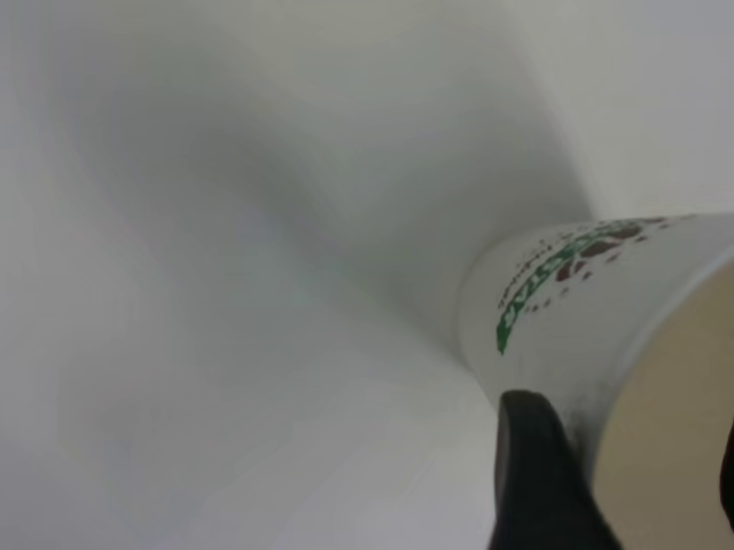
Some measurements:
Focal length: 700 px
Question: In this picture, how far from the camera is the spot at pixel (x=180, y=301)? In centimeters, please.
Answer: approximately 22.0 centimeters

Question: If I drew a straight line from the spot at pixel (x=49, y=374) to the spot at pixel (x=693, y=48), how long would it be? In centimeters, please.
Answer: approximately 23.1 centimeters

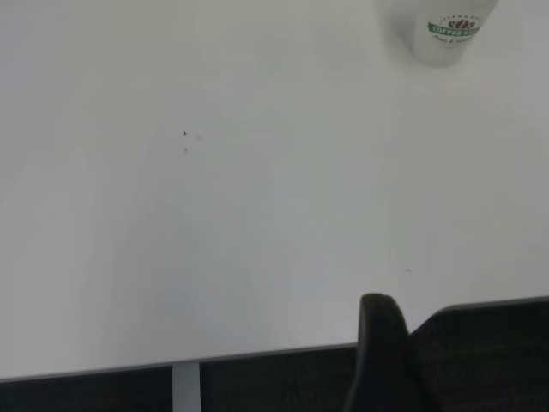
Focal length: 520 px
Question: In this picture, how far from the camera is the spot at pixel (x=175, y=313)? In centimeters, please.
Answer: approximately 47.5 centimeters

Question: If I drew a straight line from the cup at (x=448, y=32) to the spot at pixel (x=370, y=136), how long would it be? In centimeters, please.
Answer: approximately 13.3 centimeters

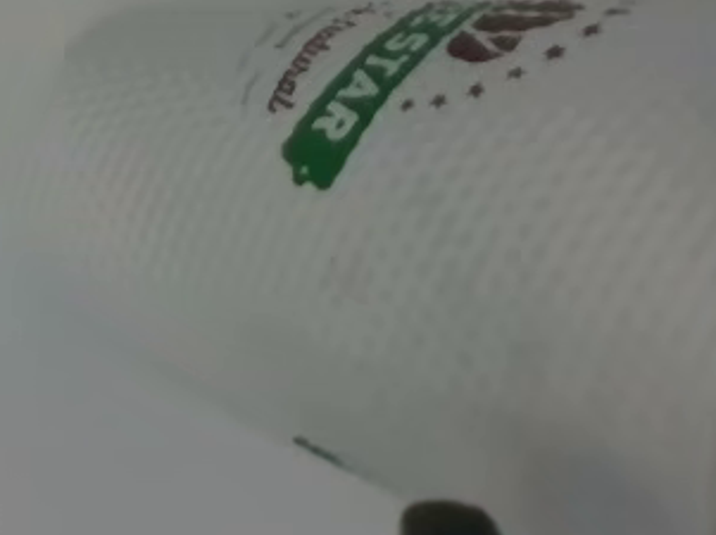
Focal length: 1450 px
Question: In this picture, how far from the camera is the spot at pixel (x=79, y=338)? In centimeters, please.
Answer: approximately 29.4 centimeters

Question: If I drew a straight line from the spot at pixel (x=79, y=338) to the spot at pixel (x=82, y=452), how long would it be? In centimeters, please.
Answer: approximately 2.3 centimeters

